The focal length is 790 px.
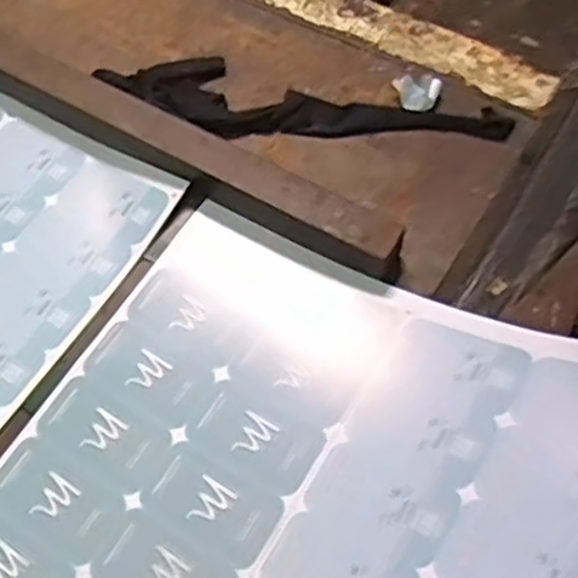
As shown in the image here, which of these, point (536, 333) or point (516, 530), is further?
point (536, 333)

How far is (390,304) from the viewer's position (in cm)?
60.9

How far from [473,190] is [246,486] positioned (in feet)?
1.025

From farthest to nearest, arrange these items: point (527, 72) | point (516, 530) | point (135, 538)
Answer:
1. point (527, 72)
2. point (135, 538)
3. point (516, 530)

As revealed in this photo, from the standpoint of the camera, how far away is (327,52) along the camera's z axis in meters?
0.756

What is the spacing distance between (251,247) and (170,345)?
0.110m

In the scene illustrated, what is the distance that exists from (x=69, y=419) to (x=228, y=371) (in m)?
0.121

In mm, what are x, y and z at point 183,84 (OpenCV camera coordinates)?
(-97, -188, 713)

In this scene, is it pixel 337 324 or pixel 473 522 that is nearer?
pixel 473 522

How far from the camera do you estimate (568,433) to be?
508 millimetres

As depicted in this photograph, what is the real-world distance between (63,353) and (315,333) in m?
0.193

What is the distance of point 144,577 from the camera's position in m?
0.519

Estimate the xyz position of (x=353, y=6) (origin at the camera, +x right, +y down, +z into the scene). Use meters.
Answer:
(0.063, -0.278, 0.771)

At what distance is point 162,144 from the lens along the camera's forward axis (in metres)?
0.648

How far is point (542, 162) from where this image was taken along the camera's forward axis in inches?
26.07

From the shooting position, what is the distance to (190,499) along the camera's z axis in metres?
0.543

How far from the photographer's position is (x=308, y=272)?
638 millimetres

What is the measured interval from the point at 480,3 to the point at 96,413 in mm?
1720

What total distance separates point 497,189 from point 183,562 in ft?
1.265

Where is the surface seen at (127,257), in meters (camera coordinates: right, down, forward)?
(-0.133, -0.026, 0.644)

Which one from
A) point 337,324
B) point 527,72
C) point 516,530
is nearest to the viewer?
point 516,530

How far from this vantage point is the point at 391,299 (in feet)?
2.002

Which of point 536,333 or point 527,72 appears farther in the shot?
point 527,72
